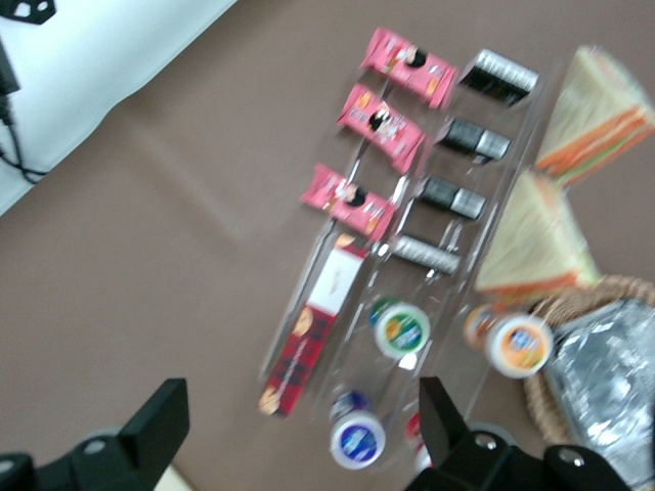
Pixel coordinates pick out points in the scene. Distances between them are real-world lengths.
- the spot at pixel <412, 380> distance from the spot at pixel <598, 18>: 608 mm.
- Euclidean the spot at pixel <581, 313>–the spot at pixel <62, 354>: 768 mm.
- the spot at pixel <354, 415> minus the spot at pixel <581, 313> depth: -128 mm.
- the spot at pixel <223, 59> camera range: 580 mm.
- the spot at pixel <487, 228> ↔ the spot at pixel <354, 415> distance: 258 mm.
